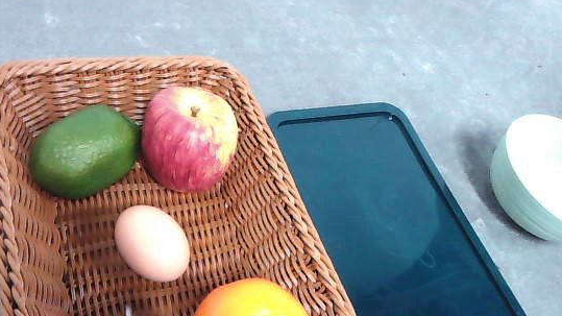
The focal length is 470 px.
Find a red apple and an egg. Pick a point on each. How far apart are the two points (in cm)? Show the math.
Red apple: at (190, 126), depth ≈ 32.4 cm
Egg: at (152, 244), depth ≈ 30.4 cm
Gap in the image plane ≈ 8.3 cm
Depth gap = 32.4 - 30.4 = 2.0 cm
Straight-line distance = √(gap in the image plane² + depth gap²) = √(8.3² + 2.0²) = 8.5 cm
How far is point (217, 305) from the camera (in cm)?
28.2
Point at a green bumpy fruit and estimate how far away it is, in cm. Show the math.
Location: (86, 150)
Edge pixels: (33, 178), (138, 125)
Size in pixels = √((138 - 33)² + (178 - 125)²) = 118 px
Physical size ≈ 8.1 cm
Distance = focal length · physical size / size in pixels = 470 · 8.1 / 118 = 32.3 cm
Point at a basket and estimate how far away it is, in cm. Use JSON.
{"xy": [65, 283], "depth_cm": 31.9}
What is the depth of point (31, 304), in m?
0.262
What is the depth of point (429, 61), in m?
0.580
